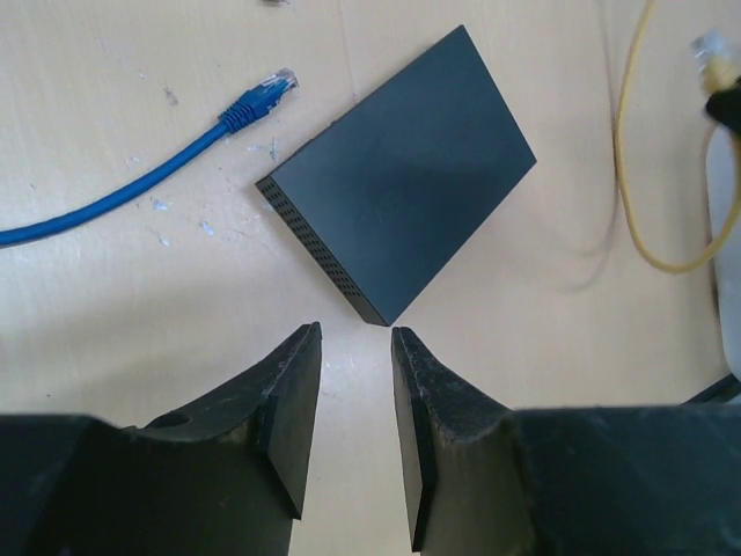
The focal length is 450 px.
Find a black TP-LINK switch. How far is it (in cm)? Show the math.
Pixel: (384, 196)
Edge pixels: (357, 104), (466, 239)
Apparent size = √((466 - 357)² + (239 - 104)²) = 174 px
True size ≈ 9.7 cm
Distance = focal length · true size / apparent size = 450 · 9.7 / 174 = 25.1 cm
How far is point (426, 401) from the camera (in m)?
0.084
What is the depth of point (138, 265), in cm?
20.2
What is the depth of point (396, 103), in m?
0.242
